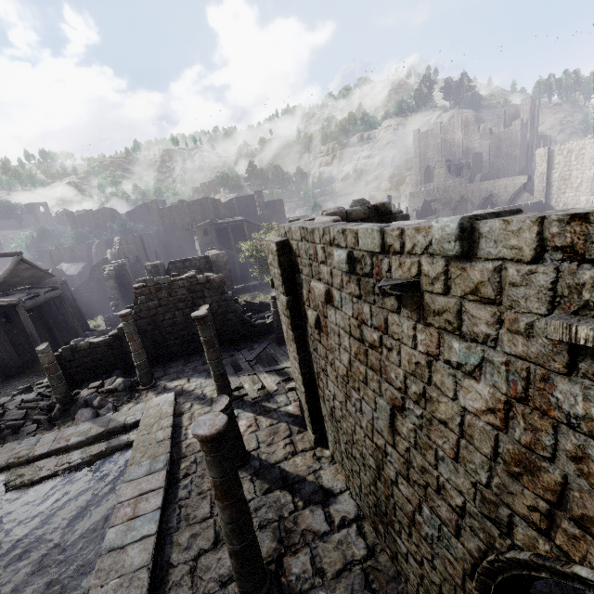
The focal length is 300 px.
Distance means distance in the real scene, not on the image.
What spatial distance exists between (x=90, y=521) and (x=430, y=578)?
889cm

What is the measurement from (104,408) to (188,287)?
7.04 m

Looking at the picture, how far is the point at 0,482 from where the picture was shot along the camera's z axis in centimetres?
1055

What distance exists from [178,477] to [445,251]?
9.88 m

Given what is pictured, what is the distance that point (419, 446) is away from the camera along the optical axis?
4.28 m

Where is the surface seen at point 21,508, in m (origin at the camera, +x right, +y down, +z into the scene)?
(-8.57, 6.58, 9.25)

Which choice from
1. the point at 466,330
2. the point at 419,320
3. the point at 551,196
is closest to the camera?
the point at 466,330

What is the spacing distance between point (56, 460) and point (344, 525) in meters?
11.0

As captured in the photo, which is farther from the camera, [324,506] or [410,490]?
[324,506]

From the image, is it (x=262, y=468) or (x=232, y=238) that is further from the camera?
(x=232, y=238)

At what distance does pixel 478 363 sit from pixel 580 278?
1.23 metres

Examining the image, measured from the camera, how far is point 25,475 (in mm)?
10703

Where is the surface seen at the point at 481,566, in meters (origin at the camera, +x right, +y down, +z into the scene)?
(2.12, 3.11, 3.42)

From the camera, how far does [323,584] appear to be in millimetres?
5988

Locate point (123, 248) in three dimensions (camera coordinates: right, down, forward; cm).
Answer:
(-2222, -625, 3812)

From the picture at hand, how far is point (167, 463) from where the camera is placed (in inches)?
361

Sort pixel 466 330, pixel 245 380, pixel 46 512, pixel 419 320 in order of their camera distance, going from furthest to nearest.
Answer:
pixel 245 380 > pixel 46 512 > pixel 419 320 > pixel 466 330

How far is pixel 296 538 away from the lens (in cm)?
689

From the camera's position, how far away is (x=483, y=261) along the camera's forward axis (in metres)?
2.64

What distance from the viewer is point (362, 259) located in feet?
15.1

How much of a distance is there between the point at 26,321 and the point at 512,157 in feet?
241

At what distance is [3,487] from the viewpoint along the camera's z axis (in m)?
10.1

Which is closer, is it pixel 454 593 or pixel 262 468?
pixel 454 593
